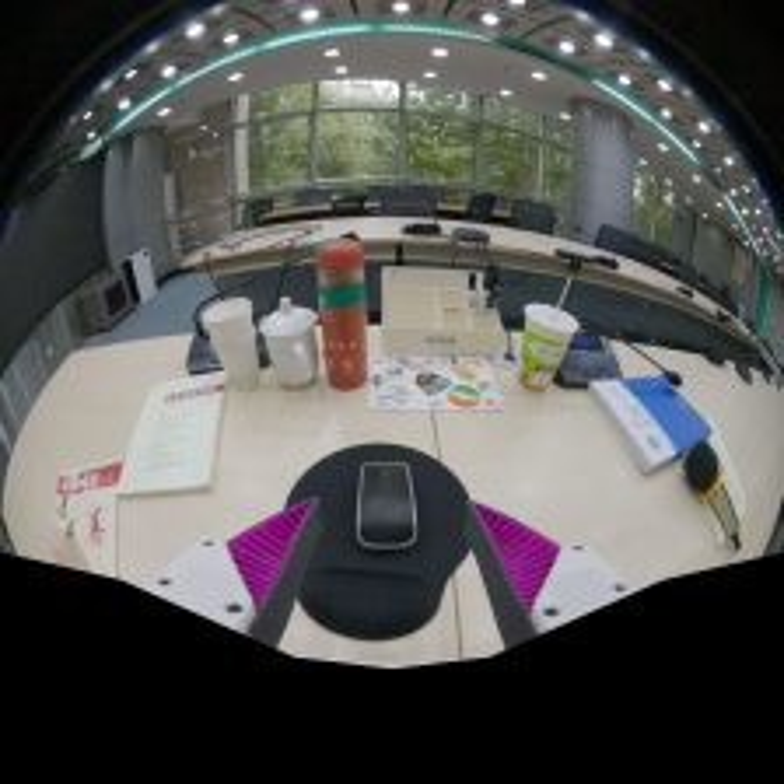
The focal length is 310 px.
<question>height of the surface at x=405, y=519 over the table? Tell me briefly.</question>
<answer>The surface at x=405, y=519 is 2.0 cm above the table.</answer>
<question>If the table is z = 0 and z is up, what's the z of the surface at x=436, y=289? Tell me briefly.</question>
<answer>Measured up from the table, the surface at x=436, y=289 is at 9.4 cm.</answer>
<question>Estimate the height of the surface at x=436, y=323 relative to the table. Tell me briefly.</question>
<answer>The surface at x=436, y=323 is 5.4 cm above the table.</answer>
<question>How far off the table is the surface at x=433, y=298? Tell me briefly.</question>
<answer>The surface at x=433, y=298 is 8.2 cm above the table.</answer>
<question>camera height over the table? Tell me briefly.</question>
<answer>The lens's height over the table is 31.0 cm.</answer>
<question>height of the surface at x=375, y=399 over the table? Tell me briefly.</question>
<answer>Measured up from the table, the surface at x=375, y=399 is at 0.0 cm.</answer>
